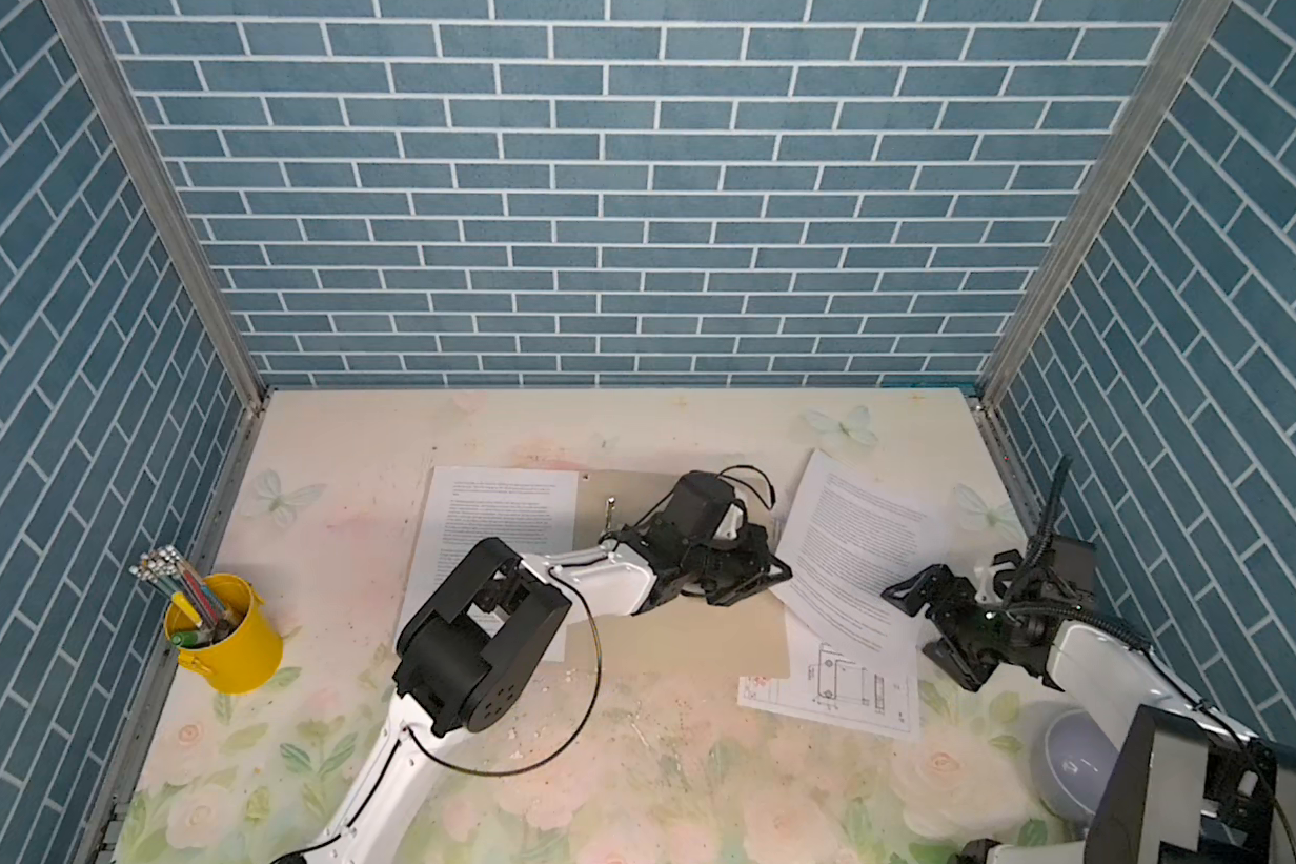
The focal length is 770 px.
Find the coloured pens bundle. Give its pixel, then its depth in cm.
(167, 566), 82.8 cm
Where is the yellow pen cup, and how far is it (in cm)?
(220, 627), 82.6 cm
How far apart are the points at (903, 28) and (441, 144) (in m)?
0.550
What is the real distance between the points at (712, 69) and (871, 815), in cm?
84.9
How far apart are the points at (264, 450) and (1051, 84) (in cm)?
115.3
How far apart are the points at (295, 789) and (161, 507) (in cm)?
42.2
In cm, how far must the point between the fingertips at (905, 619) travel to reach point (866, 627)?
6.6
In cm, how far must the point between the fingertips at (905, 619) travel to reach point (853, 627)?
7.4
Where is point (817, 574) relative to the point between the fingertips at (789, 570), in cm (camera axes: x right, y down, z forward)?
5.3, 1.3, 6.0
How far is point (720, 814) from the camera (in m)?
0.834
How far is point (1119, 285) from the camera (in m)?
0.983
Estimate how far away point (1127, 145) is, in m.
0.944
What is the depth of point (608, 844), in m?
0.810
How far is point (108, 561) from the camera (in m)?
0.904
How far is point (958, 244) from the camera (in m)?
1.083
